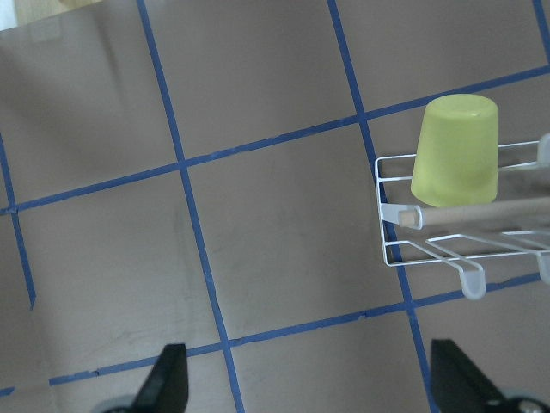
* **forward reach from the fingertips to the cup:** 19 centimetres
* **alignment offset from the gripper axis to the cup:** right by 14 centimetres, up by 7 centimetres
